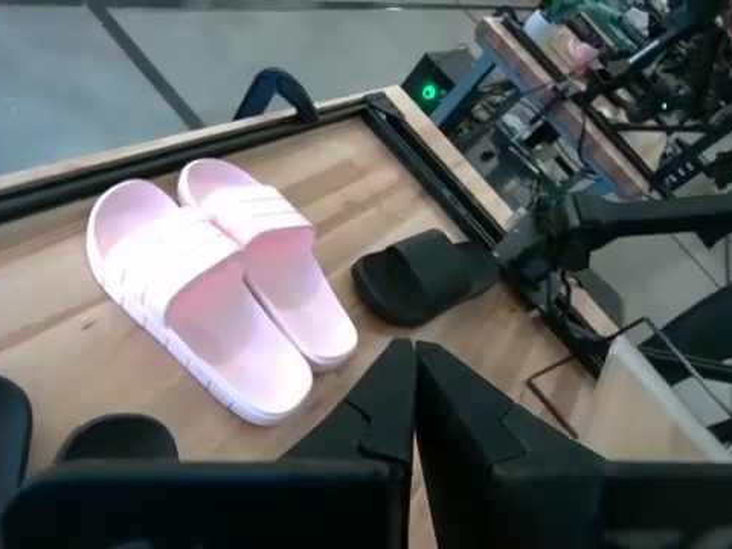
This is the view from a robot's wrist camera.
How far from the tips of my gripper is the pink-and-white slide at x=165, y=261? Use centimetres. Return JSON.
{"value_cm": 33.5}
